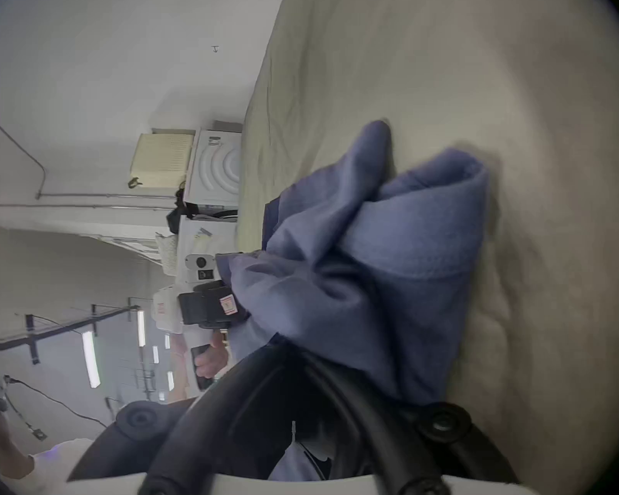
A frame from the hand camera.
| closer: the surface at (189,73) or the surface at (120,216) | the surface at (189,73) |
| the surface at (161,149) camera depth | 1239 millimetres |
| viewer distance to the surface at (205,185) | 1186 millimetres |
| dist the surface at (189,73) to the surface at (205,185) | 698 millimetres |
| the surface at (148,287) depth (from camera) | 3709 millimetres |
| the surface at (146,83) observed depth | 806 millimetres |
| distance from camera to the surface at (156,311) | 253 millimetres |
